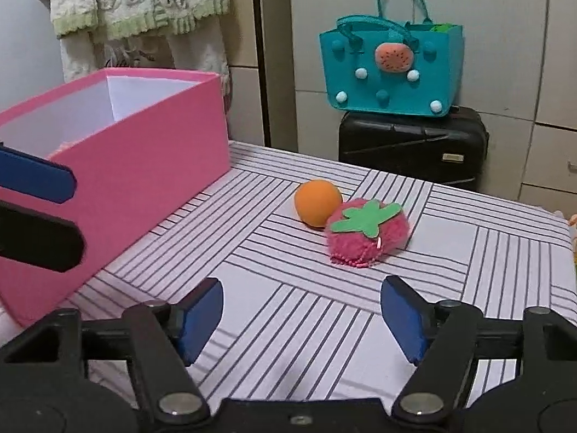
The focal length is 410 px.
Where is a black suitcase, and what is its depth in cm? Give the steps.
Pixel: (410, 143)
Edges: (340, 121), (487, 153)
Size in pixels = √((487 - 340)² + (153 - 121)²) = 150 px
True size ≈ 35.2 cm
Distance from the camera = focal length · true size / size in pixels = 410 · 35.2 / 150 = 96.2 cm
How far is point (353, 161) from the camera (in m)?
0.97
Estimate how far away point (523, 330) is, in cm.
7.6
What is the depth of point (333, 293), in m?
0.29
